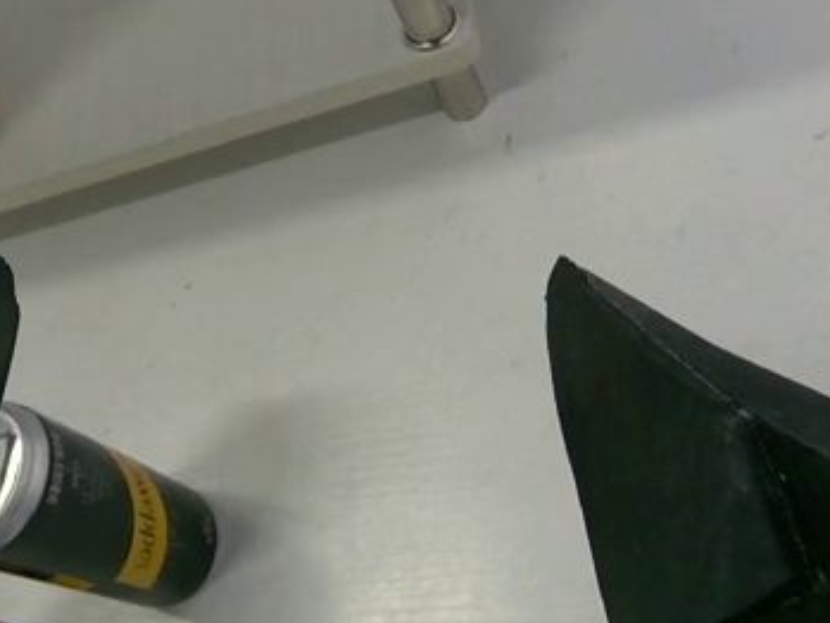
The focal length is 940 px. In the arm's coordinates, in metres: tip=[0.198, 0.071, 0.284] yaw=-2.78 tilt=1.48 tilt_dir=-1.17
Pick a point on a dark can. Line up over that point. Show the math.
Dark can: pixel (89, 512)
Spot straight below the gripper: (592, 596)
Gap right in the picture ≈ -0.162 m
Gap up in the picture ≈ 0.022 m
Picture right, in the arm's axes = (cos(yaw), sin(yaw)) = (cos(-2.78), sin(-2.78)) = (-0.935, -0.354)
Picture up, in the arm's axes = (-sin(yaw), cos(yaw)) = (0.354, -0.935)
Move = gap right × picture right + gap up × picture up = -0.162 × (-0.935, -0.354) + 0.022 × (0.354, -0.935) = (0.159, 0.037) m
New position = tip + move = (0.198, 0.071) + (0.159, 0.037) = (0.357, 0.108) m
Distance to move = √(0.159² + 0.037²) = 0.163 m
Already lined up (within 0.02 m)? 0.163 ≥ 0.02, so no
